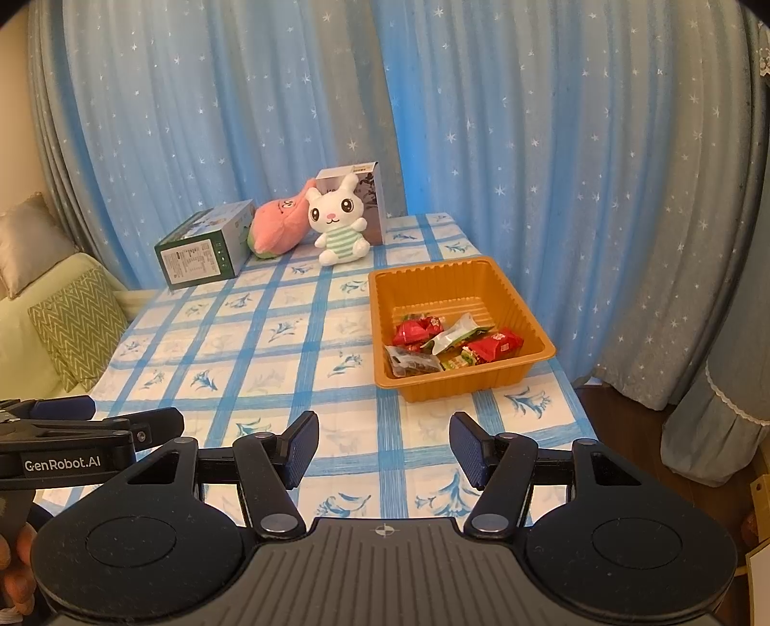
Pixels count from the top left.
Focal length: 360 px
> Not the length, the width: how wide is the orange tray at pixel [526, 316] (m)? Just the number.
0.213
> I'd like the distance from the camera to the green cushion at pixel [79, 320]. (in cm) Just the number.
101.7
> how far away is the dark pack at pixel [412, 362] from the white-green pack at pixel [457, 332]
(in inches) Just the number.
4.4
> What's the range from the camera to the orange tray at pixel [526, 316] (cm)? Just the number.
44.8
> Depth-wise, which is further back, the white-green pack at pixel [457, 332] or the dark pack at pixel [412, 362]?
white-green pack
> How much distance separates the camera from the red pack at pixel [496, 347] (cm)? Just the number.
44.2
